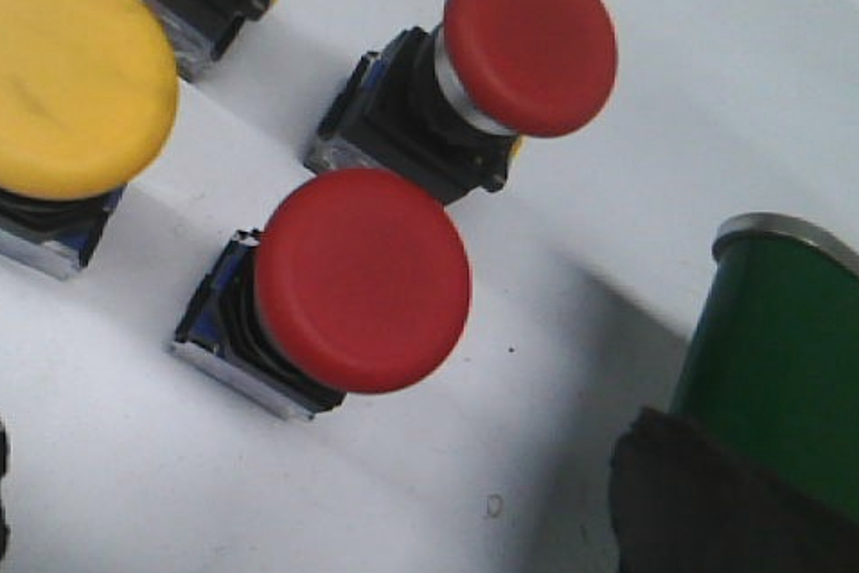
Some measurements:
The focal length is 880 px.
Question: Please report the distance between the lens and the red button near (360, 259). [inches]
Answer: About 5.7 in from the camera.

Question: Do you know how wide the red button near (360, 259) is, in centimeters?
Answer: I'd estimate 3.7 cm.

